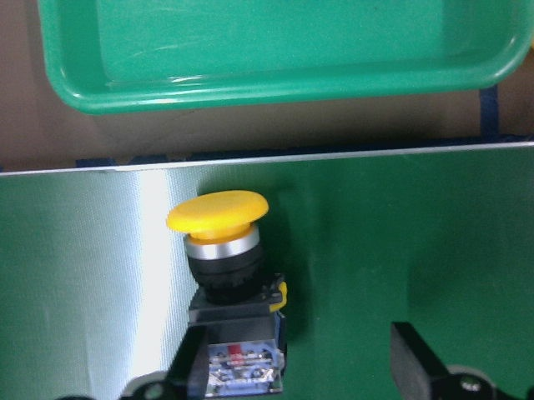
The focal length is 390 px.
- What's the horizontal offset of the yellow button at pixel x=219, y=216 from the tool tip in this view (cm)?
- Left: 3.0 cm
